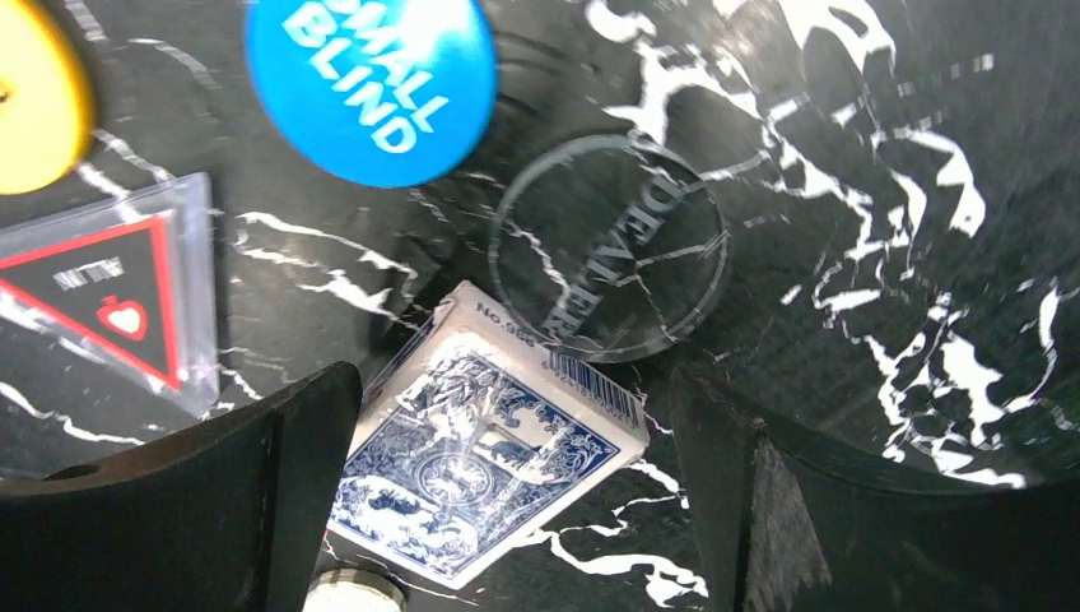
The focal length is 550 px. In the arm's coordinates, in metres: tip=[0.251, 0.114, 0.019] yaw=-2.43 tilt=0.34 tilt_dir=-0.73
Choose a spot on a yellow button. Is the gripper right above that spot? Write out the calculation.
Yellow button: pixel (32, 102)
Where the gripper would land: (511, 377)
Offset right in the image ≈ -0.100 m
Offset up in the image ≈ 0.069 m
Image right, in the arm's axes = (cos(yaw), sin(yaw)) = (cos(-2.43), sin(-2.43)) = (-0.757, -0.653)
Image up, in the arm's axes = (-sin(yaw), cos(yaw)) = (0.653, -0.757)
Move = offset right × image right + offset up × image up = -0.100 × (-0.757, -0.653) + 0.069 × (0.653, -0.757) = (0.121, 0.013) m
Goal = tip + move = (0.251, 0.114) + (0.121, 0.013) = (0.372, 0.127) m
Distance to move = √(0.121² + 0.013²) = 0.122 m
Lined up (within 0.02 m)? 0.122 ≥ 0.02, so no
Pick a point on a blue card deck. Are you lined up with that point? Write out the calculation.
Blue card deck: pixel (490, 459)
Where the gripper would land: (511, 377)
Offset right in the image ≈ -0.005 m
Offset up in the image ≈ -0.022 m
Image right, in the arm's axes = (cos(yaw), sin(yaw)) = (cos(-2.43), sin(-2.43)) = (-0.757, -0.653)
Image up, in the arm's axes = (-sin(yaw), cos(yaw)) = (0.653, -0.757)
Move = offset right × image right + offset up × image up = -0.005 × (-0.757, -0.653) + (-0.022) × (0.653, -0.757) = (-0.011, 0.020) m
Goal = tip + move = (0.251, 0.114) + (-0.011, 0.020) = (0.240, 0.134) m
Distance to move = √((-0.011)² + 0.020²) = 0.023 m
Lined up (within 0.02 m)? 0.023 ≥ 0.02, so no
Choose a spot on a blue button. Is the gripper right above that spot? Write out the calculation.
Blue button: pixel (369, 77)
Where the gripper would land: (511, 377)
Offset right in the image ≈ -0.027 m
Offset up in the image ≈ 0.075 m
Image right, in the arm's axes = (cos(yaw), sin(yaw)) = (cos(-2.43), sin(-2.43)) = (-0.757, -0.653)
Image up, in the arm's axes = (-sin(yaw), cos(yaw)) = (0.653, -0.757)
Move = offset right × image right + offset up × image up = -0.027 × (-0.757, -0.653) + 0.075 × (0.653, -0.757) = (0.069, -0.039) m
Goal = tip + move = (0.251, 0.114) + (0.069, -0.039) = (0.320, 0.075) m
Distance to move = √(0.069² + (-0.039)²) = 0.079 m
Lined up (within 0.02 m)? 0.079 ≥ 0.02, so no
